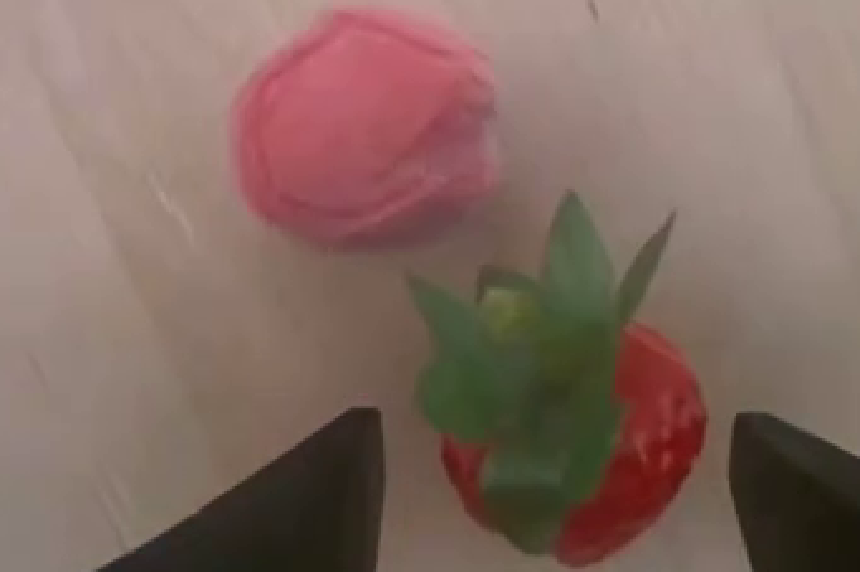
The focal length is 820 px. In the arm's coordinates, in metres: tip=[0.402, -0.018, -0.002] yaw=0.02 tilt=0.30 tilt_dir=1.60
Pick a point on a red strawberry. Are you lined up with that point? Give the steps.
Red strawberry: pixel (558, 394)
Spot straight below the gripper: (570, 456)
Error right in the image ≈ -0.002 m
Error up in the image ≈ 0.009 m
Image right, in the arm's axes = (cos(yaw), sin(yaw)) = (cos(0.02), sin(0.02)) = (1.000, 0.020)
Image up, in the arm's axes = (-sin(yaw), cos(yaw)) = (-0.020, 1.000)
Move = error right · image right + error up · image up = -0.002 · (1.000, 0.020) + 0.009 · (-0.020, 1.000) = (-0.002, 0.009) m
Goal = tip + move = (0.402, -0.018) + (-0.002, 0.009) = (0.400, -0.009) m
Length of the move = √((-0.002)² + 0.009²) = 0.009 m
Lined up (within 0.02 m)? 0.009 < 0.02, so yes
